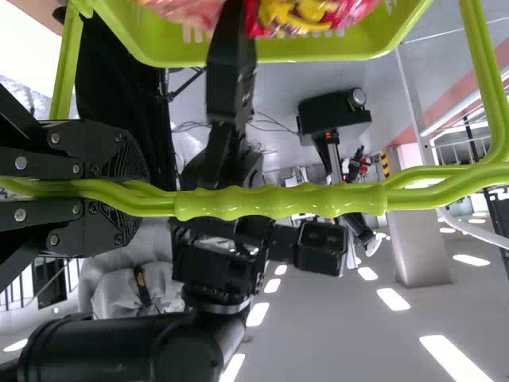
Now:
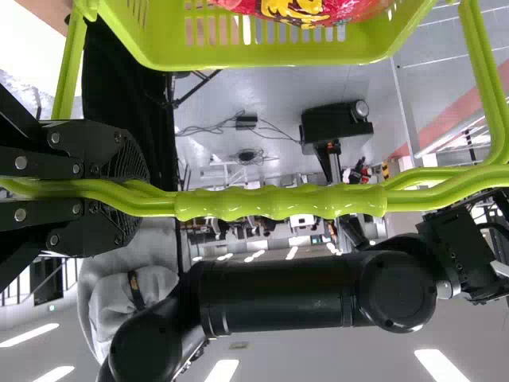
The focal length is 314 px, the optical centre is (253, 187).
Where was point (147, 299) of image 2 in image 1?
[153, 295]
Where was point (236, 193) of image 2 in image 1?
moved
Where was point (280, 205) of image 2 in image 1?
moved
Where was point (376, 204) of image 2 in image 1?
moved
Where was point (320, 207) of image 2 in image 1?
moved
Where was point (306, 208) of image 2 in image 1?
moved
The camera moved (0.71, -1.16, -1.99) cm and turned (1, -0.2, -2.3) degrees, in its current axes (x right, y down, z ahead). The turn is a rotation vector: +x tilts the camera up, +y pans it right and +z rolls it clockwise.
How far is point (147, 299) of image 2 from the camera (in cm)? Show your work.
Same point in image 1: (153, 295)
Lens distortion: small
Corrected for the turn = (153, 295) rotated by (-1, 0.2, 2.3) degrees = (149, 297)
Disparity in x = 149 − 147 = 2 px, too small to triangulate
Depth ≈ 105.0 cm
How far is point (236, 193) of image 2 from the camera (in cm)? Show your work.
Same point in image 1: it moved, so can't triangulate
Depth ≈ 17.6 cm
